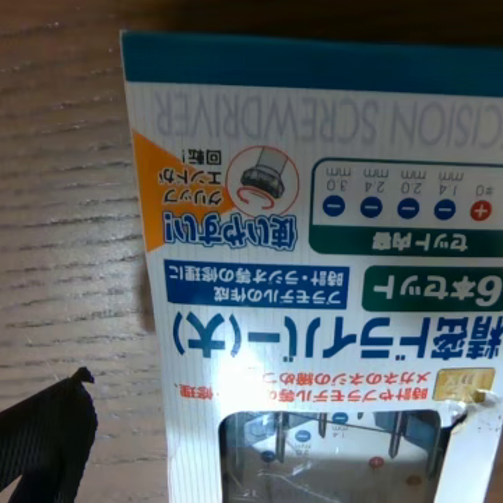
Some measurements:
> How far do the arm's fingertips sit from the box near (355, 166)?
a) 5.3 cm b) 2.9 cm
a
